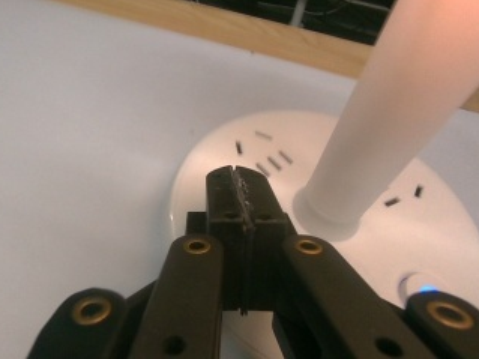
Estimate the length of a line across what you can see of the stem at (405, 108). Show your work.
True size ≈ 2.2 cm
Edges: (363, 72), (434, 133)
Size in pixels = √((434 − 363)² + (133 − 72)²) = 94 px
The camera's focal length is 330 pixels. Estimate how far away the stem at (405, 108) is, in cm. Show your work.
Depth = focal length × true size ÷ size in pixels = 330 × 2.2 ÷ 94 = 7.7 cm
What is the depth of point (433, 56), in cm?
6.3
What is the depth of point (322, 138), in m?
0.143
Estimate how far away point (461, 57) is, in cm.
6.1
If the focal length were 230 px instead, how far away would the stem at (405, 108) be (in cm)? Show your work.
Depth = focal length × true size ÷ size in pixels = 230 × 2.2 ÷ 94 = 5.4 cm
